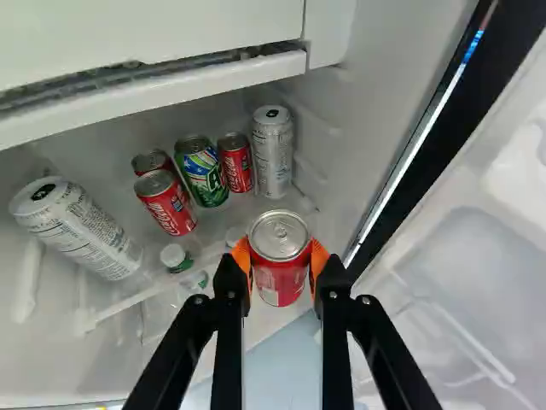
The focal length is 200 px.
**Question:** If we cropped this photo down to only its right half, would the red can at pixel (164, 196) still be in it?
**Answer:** no

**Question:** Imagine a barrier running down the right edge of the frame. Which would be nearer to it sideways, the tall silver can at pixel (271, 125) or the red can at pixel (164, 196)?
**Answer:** the tall silver can

